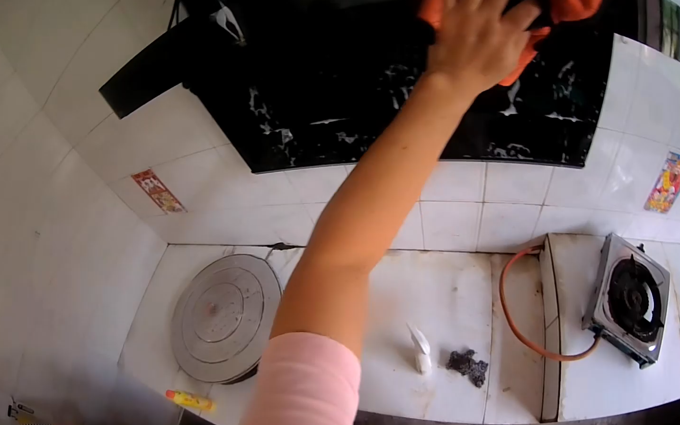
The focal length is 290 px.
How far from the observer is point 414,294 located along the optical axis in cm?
95.0

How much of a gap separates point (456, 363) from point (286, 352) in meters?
0.749

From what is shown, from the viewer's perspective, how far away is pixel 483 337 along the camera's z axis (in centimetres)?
78.8

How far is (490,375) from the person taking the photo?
698 mm

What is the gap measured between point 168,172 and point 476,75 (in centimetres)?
115.3

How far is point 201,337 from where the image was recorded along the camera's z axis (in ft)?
3.097

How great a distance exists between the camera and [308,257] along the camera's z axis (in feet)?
0.818

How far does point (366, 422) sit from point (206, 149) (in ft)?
4.559

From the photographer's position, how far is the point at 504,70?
22.3 cm

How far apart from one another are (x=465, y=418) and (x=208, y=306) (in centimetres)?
97.4

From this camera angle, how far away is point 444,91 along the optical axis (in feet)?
0.788

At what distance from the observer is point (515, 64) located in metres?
0.219

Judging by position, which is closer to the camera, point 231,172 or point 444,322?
point 444,322

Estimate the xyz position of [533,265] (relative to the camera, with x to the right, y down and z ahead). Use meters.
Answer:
(0.701, 0.164, 0.876)

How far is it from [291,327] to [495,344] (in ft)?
2.670

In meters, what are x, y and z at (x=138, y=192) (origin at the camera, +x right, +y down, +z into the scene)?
(-0.964, -0.132, 1.170)

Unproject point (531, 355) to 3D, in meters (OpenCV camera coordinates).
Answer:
(0.612, 0.418, 0.689)

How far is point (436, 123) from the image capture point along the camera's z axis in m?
0.247

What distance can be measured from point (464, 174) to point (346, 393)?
0.716m
